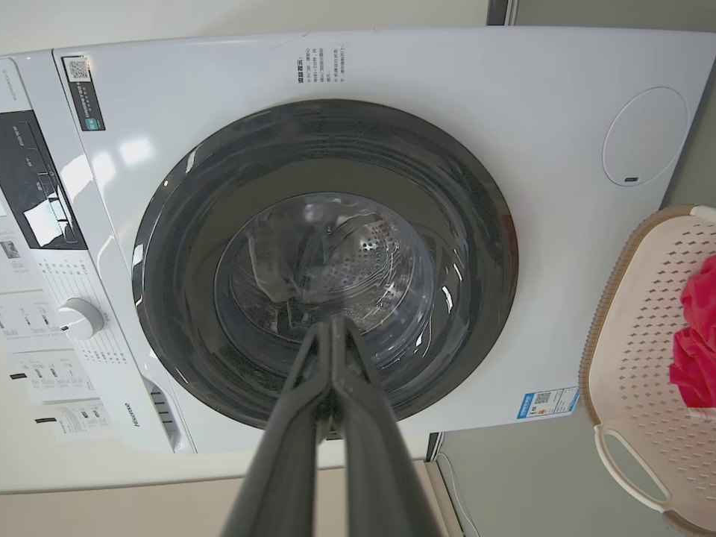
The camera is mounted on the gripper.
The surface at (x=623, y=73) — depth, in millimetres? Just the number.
386
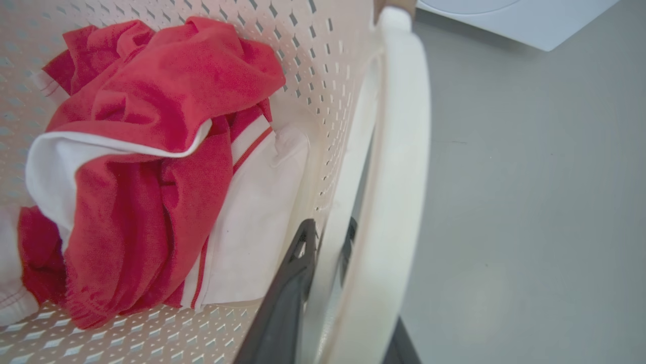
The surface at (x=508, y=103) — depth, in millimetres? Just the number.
207
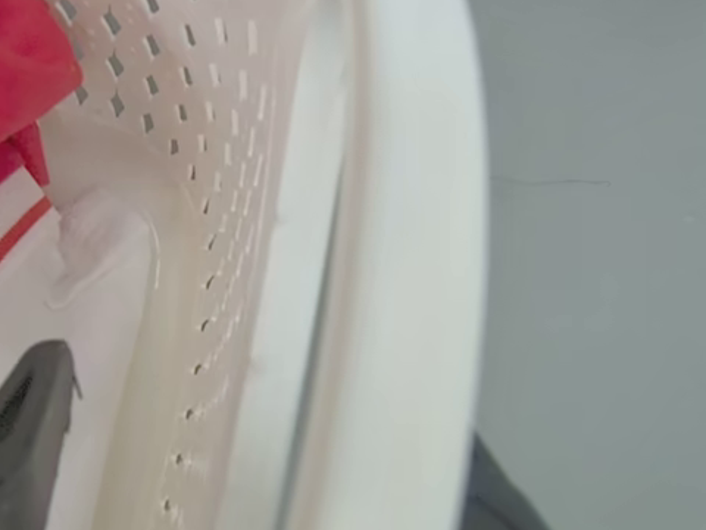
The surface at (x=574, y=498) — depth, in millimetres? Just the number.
210
